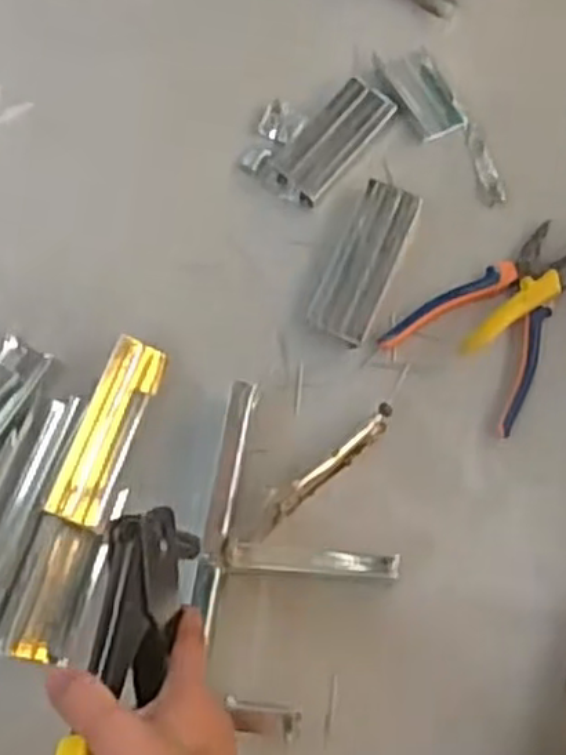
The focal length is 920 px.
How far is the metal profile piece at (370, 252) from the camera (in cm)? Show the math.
Endpoints: (399, 187), (329, 337)
Actual size ≈ 13.7 cm
Size in pixels = √((399 − 329)² + (337 − 187)²) = 166 px
Distance = focal length × actual size / size in pixels = 920 × 13.7 / 166 = 75.9 cm
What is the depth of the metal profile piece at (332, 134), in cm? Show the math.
Endpoints: (378, 89), (281, 194)
Actual size ≈ 12.3 cm
Size in pixels = √((378 − 281)² + (194 − 89)²) = 143 px
Distance = focal length × actual size / size in pixels = 920 × 12.3 / 143 = 79.1 cm
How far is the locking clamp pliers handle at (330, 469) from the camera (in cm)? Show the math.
Endpoints: (258, 525), (393, 409)
Actual size ≈ 13.2 cm
Size in pixels = √((393 − 258)² + (525 − 409)²) = 178 px
Distance = focal length × actual size / size in pixels = 920 × 13.2 / 178 = 68.2 cm
